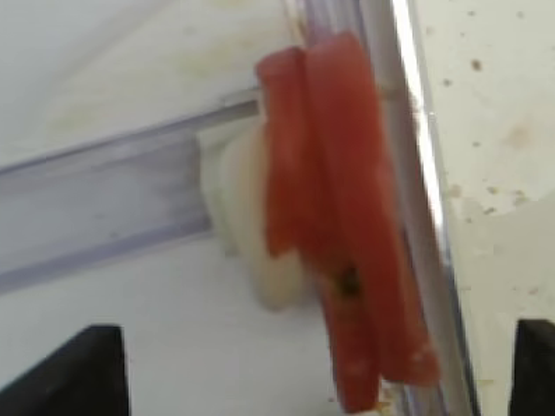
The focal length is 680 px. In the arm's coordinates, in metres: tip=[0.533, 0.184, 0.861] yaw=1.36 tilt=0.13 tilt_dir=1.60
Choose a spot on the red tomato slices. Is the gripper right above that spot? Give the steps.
Red tomato slices: at (343, 274)
Going straight down, the gripper lands at: (301, 295)
Error right in the picture ≈ 0.009 m
Error up in the picture ≈ 0.004 m
Picture right, in the arm's axes = (cos(yaw), sin(yaw)) = (cos(1.36), sin(1.36)) = (0.209, 0.978)
Picture up, in the arm's axes = (-sin(yaw), cos(yaw)) = (-0.978, 0.209)
Move = error right × picture right + error up × picture up = 0.009 × (0.209, 0.978) + 0.004 × (-0.978, 0.209) = (-0.002, 0.010) m
Target = tip + move = (0.533, 0.184) + (-0.002, 0.010) = (0.531, 0.194) m
Length of the move = √((-0.002)² + 0.010²) = 0.010 m
Lined up (within 0.02 m)? 0.010 < 0.02, so yes
